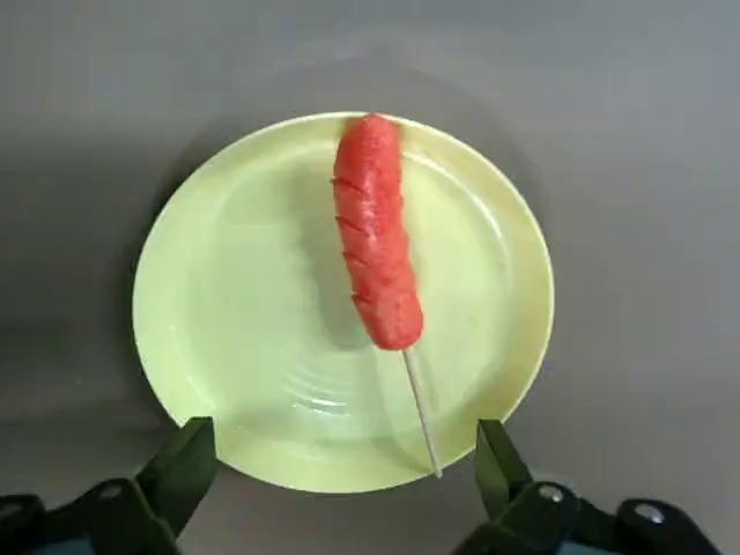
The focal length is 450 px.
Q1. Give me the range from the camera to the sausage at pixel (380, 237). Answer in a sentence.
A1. It's 174 mm away.

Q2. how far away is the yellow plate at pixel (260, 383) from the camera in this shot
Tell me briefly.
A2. Close to 219 mm.

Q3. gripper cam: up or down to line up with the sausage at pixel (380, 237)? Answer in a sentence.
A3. I'd say up.

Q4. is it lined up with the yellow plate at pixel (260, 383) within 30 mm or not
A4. No.

